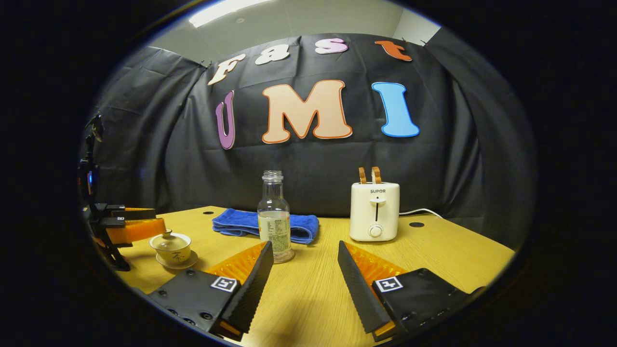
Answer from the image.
1. Straight-line distance, the bottle at pixel column 274, row 217 to the toaster at pixel column 375, row 209 in m?
0.224 m
2. How distant is the blue towel at pixel column 241, row 224 from the spot at column 435, row 231 in m?
0.571 m
3. What distance separates the spot at column 351, row 154 from the spot at column 321, row 194 in m?
0.210 m
4. In this photo, does the bottle at pixel column 274, row 217 lie less than 0.3 m from the point the shot was taken from? Reply YES or NO.
YES
